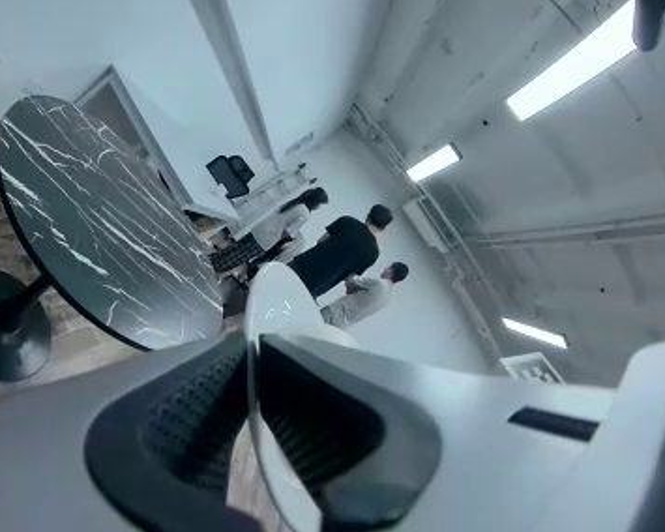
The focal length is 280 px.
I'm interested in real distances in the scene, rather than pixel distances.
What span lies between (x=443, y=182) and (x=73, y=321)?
15.688 feet

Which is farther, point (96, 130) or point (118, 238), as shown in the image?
point (96, 130)

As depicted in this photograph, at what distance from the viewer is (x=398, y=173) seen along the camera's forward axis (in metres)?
5.054

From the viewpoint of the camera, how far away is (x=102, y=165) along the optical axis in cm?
53.5

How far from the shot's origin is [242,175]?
269.3 centimetres

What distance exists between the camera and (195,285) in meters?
0.752

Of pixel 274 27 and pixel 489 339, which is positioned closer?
pixel 274 27

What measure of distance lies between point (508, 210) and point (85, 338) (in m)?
4.467

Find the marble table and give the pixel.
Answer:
(103, 221)

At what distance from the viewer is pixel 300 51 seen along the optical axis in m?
1.990

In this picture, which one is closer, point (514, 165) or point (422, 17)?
point (422, 17)

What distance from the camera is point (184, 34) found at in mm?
1145

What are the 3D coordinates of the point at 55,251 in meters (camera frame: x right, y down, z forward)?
(-0.407, 0.002, 0.296)

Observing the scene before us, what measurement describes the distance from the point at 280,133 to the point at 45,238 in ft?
11.619

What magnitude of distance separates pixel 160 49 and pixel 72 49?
543mm

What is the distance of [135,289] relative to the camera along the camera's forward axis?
1.530 feet

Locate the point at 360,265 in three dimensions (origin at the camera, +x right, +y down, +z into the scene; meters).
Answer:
(0.239, -0.006, 2.480)

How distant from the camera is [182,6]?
3.126ft
